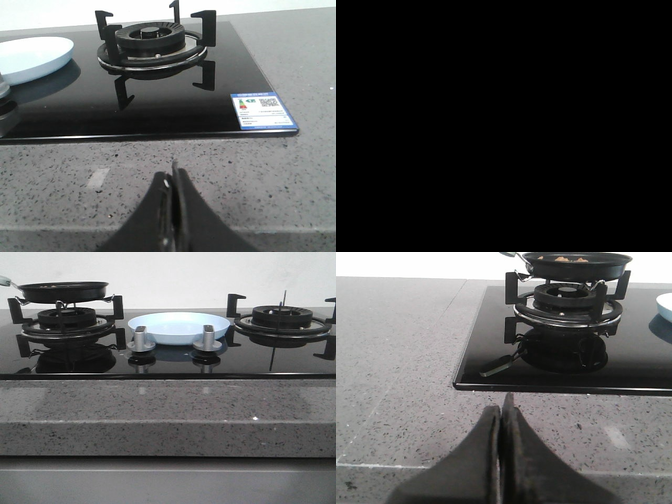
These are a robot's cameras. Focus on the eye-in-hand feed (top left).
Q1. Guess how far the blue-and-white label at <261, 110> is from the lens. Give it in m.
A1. ~0.25m

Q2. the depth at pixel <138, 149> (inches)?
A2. ~9in

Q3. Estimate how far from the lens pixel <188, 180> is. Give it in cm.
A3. ~10cm

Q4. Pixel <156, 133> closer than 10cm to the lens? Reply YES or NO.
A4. NO

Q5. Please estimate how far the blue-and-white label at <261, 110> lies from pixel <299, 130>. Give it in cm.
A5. ~4cm

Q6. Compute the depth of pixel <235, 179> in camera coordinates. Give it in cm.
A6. ~18cm

